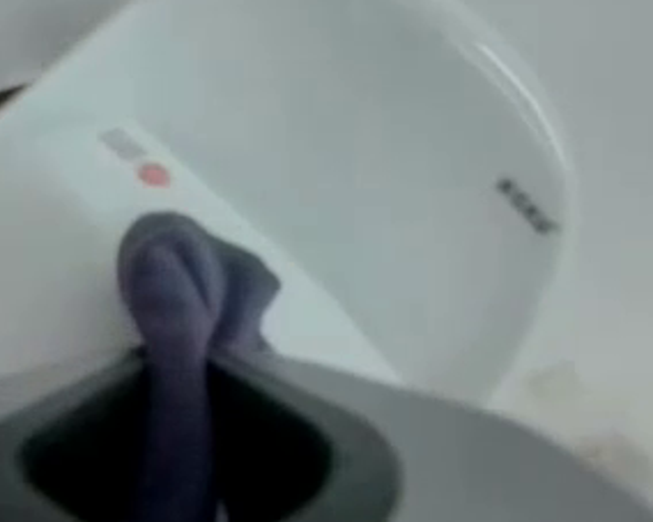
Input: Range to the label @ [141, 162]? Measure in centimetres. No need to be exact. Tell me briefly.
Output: 19 cm.
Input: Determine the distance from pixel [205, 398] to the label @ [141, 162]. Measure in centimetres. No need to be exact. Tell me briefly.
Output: Close to 16 cm.
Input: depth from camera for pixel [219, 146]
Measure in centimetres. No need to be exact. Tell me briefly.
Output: 25 cm.
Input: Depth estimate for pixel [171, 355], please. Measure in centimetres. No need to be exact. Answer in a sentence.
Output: It's 10 cm away.
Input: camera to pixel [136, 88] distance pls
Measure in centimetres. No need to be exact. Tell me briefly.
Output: Roughly 20 cm from the viewpoint.
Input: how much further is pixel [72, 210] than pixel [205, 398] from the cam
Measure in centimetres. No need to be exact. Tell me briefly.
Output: 5 cm farther.
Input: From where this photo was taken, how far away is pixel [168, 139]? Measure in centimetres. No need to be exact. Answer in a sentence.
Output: I'd say 23 cm.
